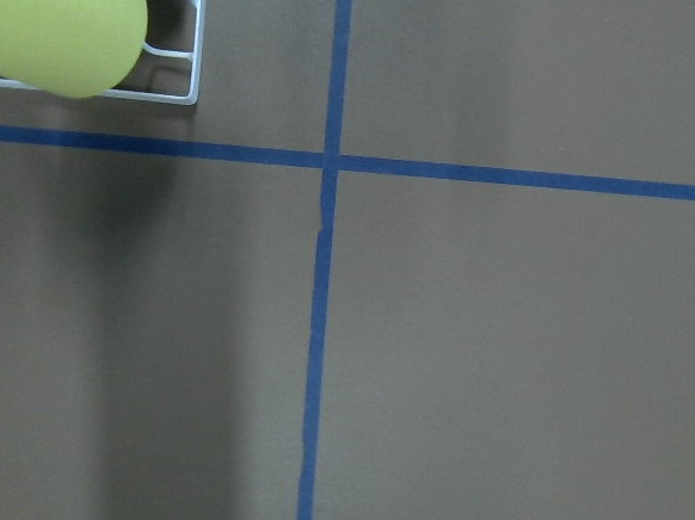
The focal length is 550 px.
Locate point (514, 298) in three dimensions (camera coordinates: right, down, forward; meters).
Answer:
(0.110, 0.026, 0.362)

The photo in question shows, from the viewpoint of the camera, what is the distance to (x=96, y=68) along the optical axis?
245mm

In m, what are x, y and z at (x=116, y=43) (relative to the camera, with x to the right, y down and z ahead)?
(-0.102, -0.096, 0.243)

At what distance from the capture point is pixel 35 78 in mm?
235

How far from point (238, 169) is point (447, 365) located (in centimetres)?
18.5

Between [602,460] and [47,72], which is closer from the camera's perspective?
[47,72]

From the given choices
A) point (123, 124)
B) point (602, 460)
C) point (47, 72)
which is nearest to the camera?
point (47, 72)

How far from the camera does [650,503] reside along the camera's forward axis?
0.373 meters

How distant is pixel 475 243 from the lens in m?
0.360

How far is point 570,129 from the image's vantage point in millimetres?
359

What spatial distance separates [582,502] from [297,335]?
0.222 m

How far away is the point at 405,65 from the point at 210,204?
153 millimetres

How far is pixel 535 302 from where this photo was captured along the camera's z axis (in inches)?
14.30

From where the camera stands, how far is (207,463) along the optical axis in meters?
0.359

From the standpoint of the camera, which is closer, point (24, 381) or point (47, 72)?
point (47, 72)

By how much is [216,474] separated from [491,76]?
0.312m

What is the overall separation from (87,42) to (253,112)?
5.06 inches

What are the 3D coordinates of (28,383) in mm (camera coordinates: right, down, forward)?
(-200, 78, 352)

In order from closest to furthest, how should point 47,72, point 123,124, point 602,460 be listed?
point 47,72, point 123,124, point 602,460

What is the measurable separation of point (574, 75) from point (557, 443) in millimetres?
244

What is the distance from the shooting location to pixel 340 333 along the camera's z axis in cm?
35.9

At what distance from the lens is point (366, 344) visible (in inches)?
14.16
